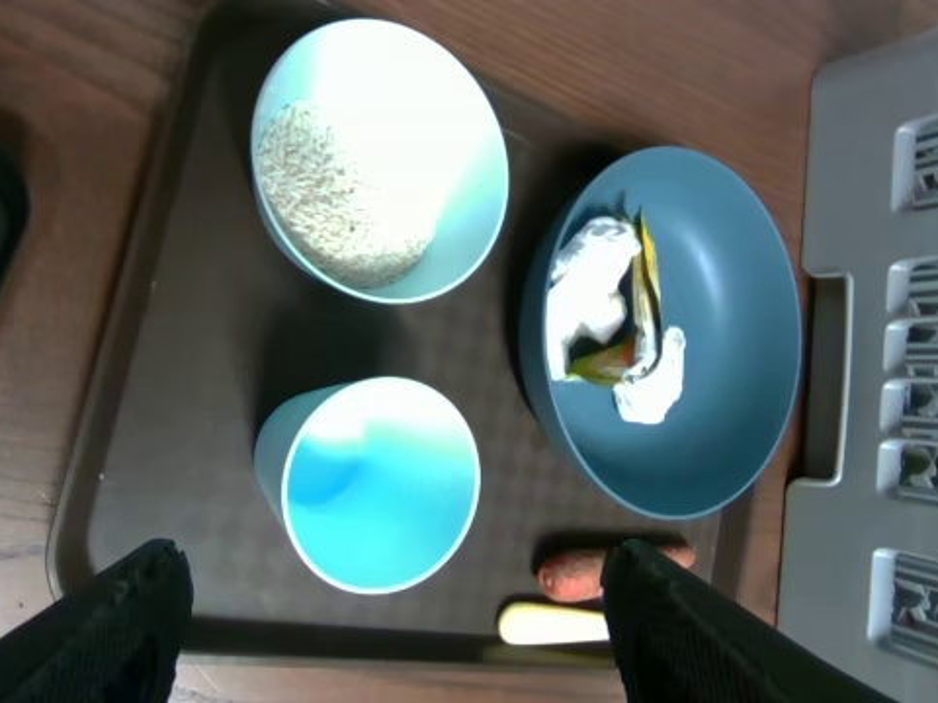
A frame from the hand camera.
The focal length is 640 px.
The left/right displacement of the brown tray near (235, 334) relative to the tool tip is 7.1 centimetres to the left.
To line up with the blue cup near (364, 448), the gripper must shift left.
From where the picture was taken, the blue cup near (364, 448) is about 30.3 centimetres away.
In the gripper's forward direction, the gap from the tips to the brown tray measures 18.9 centimetres.
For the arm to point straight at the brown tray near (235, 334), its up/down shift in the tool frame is 4.6 centimetres down.
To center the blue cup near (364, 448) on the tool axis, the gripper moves 1.4 centimetres to the left and 10.2 centimetres down.
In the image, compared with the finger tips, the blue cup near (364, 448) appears higher.
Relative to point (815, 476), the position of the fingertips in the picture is lower.
